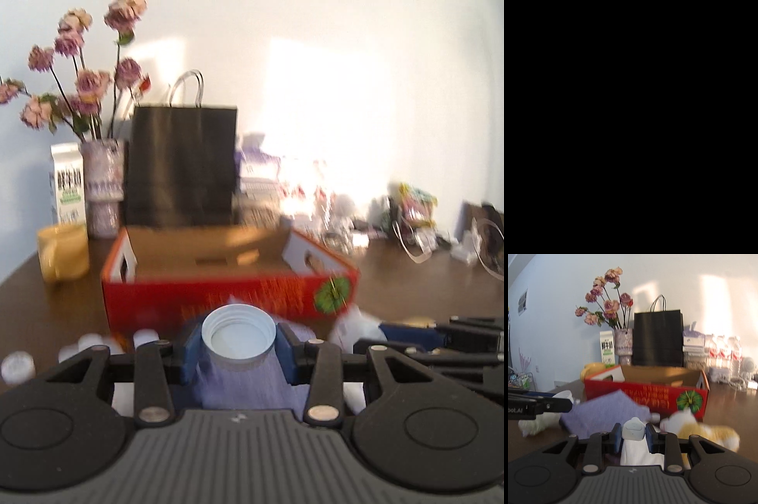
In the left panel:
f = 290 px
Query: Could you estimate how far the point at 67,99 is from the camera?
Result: 52.0 centimeters.
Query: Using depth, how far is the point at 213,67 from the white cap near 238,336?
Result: 78.4 centimeters.
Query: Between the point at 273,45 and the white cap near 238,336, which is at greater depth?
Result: The point at 273,45.
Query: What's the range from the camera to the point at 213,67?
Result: 67.9 centimeters.
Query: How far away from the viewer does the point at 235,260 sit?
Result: 56.4 centimeters.
